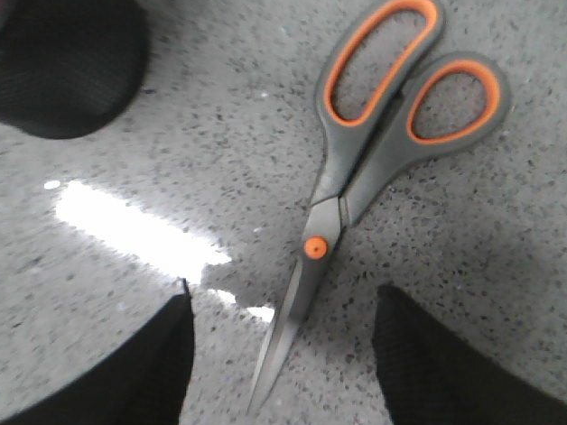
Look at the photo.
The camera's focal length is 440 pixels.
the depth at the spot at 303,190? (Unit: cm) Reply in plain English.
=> The camera's distance to the spot at 303,190 comes out to 20.4 cm.
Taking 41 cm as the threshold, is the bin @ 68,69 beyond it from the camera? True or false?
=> False.
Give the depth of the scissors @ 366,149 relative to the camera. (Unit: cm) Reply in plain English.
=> The scene depth at the scissors @ 366,149 is 19.4 cm.
